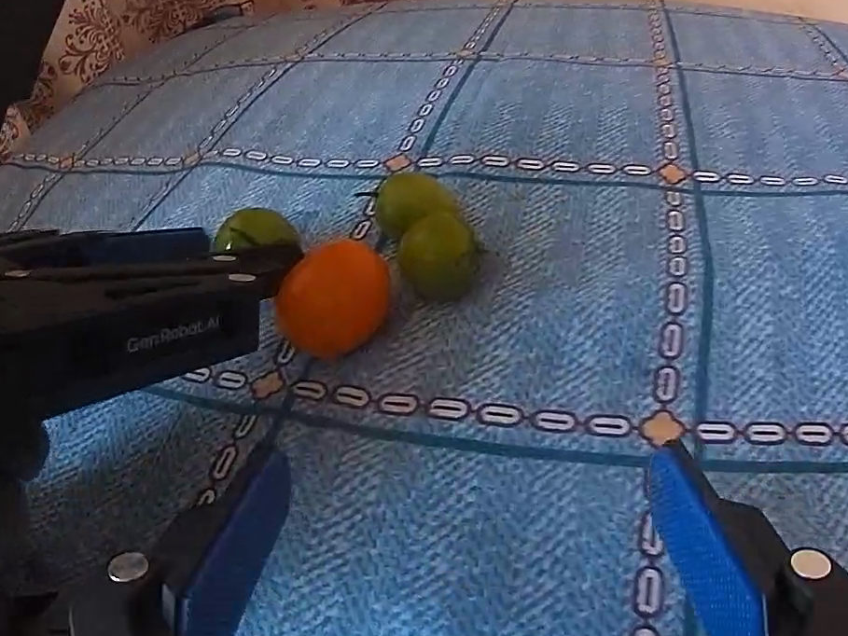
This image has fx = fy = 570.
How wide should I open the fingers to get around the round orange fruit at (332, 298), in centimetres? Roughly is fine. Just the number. 4
